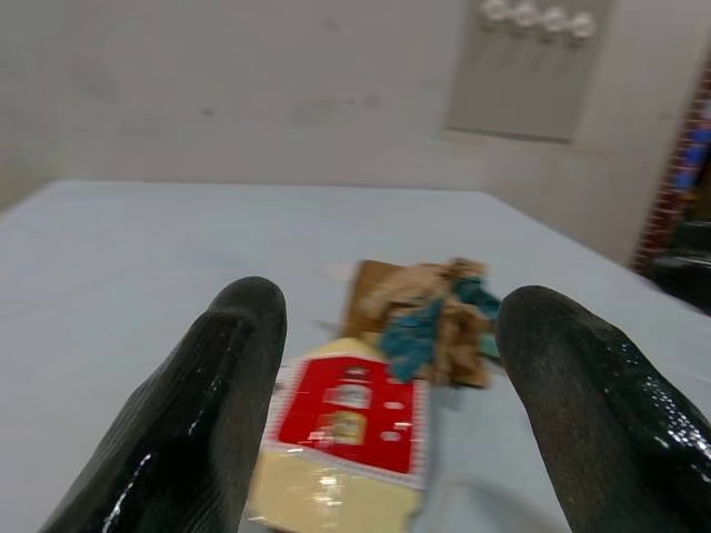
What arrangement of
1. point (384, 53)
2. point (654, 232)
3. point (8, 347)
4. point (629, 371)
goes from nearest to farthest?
point (629, 371), point (8, 347), point (384, 53), point (654, 232)

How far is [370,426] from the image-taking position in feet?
0.774

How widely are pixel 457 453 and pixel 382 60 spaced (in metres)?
0.757

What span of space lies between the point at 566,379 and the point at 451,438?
208mm

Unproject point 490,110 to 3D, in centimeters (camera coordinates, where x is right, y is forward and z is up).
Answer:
(25.2, 86.4, 29.6)

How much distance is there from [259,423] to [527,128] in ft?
3.035

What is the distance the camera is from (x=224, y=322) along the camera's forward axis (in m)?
0.074

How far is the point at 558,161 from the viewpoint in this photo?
922mm

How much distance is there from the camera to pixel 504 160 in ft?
2.946

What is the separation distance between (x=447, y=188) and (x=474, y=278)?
600 mm

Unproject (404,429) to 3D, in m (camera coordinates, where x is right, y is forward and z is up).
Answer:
(0.024, 0.239, -0.088)

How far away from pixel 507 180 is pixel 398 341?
28.10 inches

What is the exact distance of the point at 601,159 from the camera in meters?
0.946

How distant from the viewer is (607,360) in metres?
0.068

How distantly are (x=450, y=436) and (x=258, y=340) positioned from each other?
22.0 cm

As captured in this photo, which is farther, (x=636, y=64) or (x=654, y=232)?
(x=654, y=232)

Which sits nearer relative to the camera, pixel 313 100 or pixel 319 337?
pixel 319 337

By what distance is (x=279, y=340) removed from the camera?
3.77 inches

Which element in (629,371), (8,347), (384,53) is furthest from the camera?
(384,53)

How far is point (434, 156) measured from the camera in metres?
0.876

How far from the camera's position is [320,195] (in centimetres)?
82.8

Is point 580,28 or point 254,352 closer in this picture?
point 254,352

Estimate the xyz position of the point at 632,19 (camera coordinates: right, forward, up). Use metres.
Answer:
(0.520, 0.853, 0.466)
